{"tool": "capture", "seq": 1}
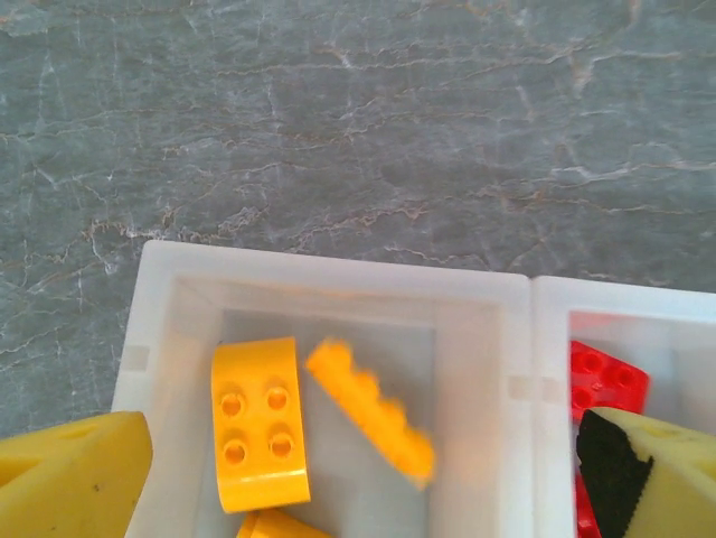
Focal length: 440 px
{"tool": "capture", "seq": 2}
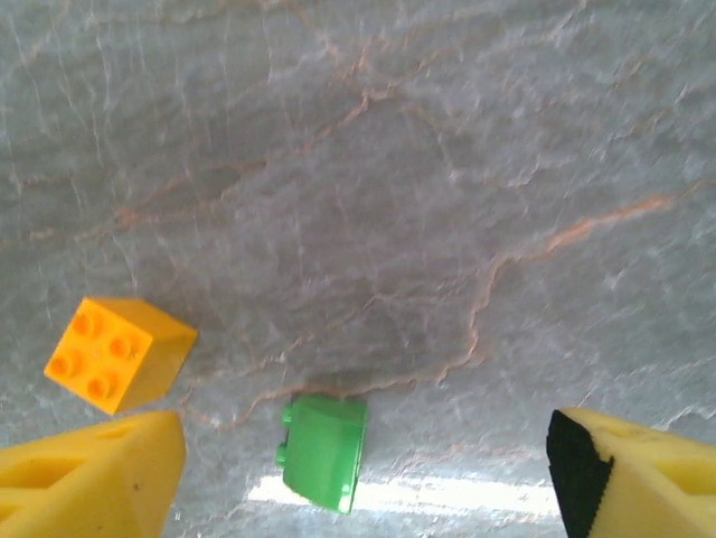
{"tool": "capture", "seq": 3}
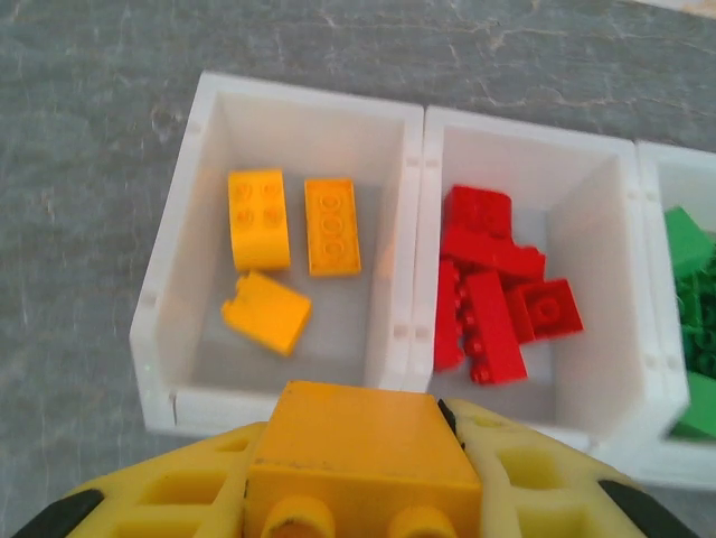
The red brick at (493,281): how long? 63 mm
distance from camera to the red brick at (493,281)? 256 mm
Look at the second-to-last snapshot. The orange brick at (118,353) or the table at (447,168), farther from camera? the table
